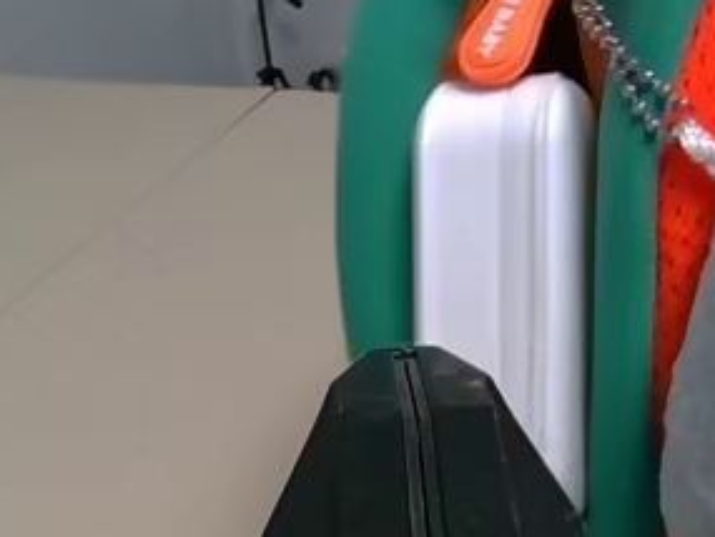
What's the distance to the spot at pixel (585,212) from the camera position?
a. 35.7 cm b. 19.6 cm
b
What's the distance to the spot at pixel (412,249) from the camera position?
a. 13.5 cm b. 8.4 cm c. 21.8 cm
c
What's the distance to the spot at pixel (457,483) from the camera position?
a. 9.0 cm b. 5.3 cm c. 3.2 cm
a
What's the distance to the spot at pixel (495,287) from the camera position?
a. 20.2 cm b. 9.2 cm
a
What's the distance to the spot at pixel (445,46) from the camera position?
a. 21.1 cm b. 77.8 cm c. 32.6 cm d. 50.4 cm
a
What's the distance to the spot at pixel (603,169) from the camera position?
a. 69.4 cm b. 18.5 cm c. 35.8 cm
b
